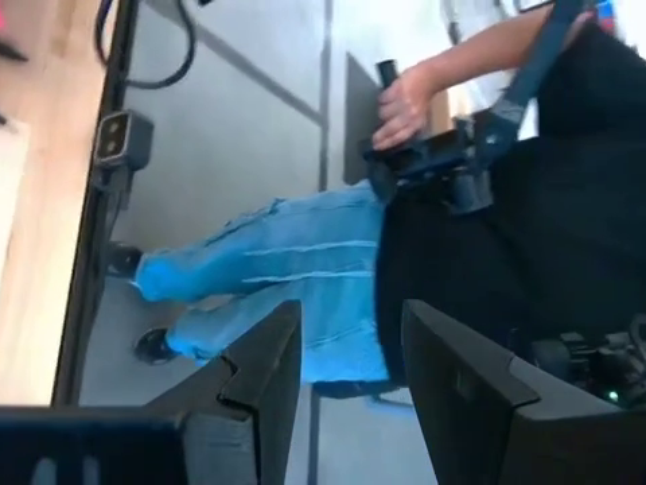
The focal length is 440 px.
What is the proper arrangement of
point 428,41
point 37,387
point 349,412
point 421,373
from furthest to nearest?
point 428,41 > point 349,412 > point 37,387 > point 421,373

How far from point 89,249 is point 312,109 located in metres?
1.943

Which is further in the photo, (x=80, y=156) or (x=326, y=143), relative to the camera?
(x=326, y=143)

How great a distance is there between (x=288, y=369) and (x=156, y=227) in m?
1.425

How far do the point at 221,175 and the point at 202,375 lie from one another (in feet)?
5.416

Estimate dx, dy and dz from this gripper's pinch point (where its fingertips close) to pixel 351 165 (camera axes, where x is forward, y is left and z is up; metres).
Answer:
(2.352, -0.153, 0.454)

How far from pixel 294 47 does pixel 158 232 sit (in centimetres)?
122.9

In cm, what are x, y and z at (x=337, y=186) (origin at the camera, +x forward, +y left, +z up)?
(231.6, -7.4, 29.5)

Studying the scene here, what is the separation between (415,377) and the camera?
9.5 cm

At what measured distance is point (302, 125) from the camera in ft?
6.957

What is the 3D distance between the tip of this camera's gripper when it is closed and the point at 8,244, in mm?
339

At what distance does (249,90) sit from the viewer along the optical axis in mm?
1834

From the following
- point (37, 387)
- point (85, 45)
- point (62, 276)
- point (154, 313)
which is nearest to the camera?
point (37, 387)

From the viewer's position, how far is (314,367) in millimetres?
636

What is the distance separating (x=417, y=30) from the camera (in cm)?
355.4

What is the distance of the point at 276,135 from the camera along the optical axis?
6.388 feet

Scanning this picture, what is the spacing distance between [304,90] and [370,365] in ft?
5.986

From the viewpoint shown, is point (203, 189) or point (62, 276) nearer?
point (62, 276)

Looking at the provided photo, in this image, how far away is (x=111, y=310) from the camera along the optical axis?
46.95 inches

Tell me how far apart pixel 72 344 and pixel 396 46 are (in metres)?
3.265

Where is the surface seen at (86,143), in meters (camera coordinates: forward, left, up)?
(0.392, 0.214, 0.090)

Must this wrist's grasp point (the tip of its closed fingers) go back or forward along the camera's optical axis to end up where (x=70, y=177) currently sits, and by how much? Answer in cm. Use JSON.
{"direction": "forward", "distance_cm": 26.9}

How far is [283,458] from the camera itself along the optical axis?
3.17 inches

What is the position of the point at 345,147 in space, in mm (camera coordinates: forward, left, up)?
(2426, -122, 525)

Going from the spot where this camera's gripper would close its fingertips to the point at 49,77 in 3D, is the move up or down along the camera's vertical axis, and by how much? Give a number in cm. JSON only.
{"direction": "up", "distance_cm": 16.2}

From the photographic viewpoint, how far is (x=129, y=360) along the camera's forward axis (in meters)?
1.207

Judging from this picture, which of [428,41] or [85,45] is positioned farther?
[428,41]
